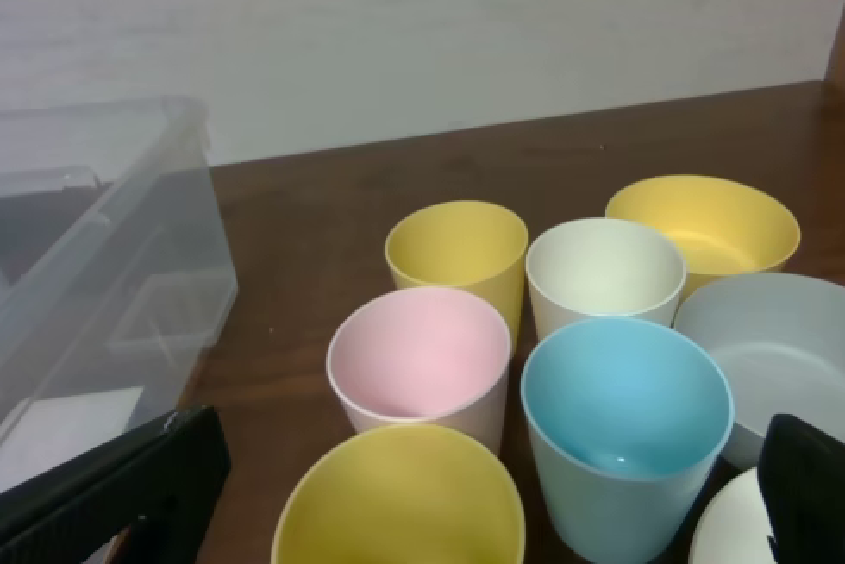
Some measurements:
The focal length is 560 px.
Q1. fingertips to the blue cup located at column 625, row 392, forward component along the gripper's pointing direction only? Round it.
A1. 0.13 m

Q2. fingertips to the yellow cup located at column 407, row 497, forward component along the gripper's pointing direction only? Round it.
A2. 0.08 m

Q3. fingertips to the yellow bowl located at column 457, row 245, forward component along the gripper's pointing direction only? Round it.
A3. 0.23 m

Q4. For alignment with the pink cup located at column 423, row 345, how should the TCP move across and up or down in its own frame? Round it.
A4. 0.03 m left; 0.09 m down

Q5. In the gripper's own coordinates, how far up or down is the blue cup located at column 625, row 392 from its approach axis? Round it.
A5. 0.09 m down

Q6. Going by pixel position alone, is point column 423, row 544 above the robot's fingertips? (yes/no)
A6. no

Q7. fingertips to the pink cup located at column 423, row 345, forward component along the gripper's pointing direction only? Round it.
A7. 0.16 m

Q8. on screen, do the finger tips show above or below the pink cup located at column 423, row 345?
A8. below

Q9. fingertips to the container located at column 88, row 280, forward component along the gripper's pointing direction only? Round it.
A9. 0.14 m

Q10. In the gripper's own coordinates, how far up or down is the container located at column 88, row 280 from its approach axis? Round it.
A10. 0.04 m down

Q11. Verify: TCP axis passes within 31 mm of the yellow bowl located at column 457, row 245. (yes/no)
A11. no

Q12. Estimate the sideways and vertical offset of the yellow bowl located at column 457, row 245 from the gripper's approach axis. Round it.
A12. 0.02 m left; 0.06 m down

